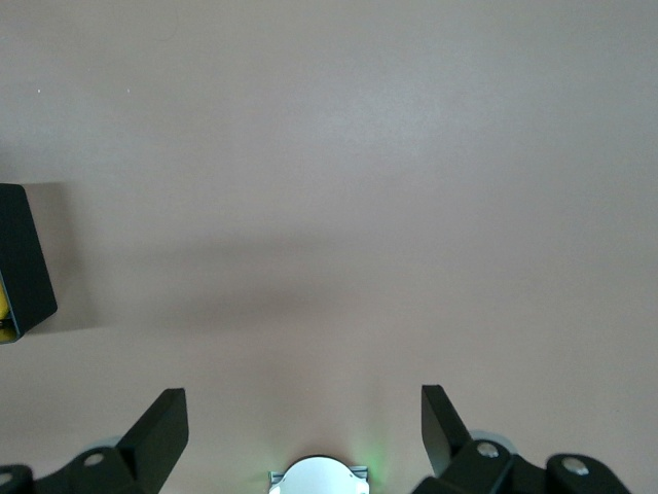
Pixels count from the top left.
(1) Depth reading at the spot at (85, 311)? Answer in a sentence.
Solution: The camera sees the spot at (85, 311) at a depth of 0.68 meters.
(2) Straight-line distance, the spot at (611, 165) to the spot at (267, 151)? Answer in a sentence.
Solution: The vector from the spot at (611, 165) to the spot at (267, 151) has a length of 0.55 meters.
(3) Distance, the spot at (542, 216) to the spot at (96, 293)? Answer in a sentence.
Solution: Going straight from the spot at (542, 216) to the spot at (96, 293) covers 0.76 meters.
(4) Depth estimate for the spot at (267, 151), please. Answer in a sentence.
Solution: The spot at (267, 151) appears at a camera distance of 0.63 meters.
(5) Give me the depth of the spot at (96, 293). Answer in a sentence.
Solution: In this image, the depth of the spot at (96, 293) is roughly 0.68 meters.
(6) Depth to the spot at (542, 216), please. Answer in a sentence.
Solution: The distance between the lens and the spot at (542, 216) is 0.65 meters.
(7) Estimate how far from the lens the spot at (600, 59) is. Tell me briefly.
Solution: The spot at (600, 59) sits 0.60 meters from the camera.
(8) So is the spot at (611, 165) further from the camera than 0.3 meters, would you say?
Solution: Yep.
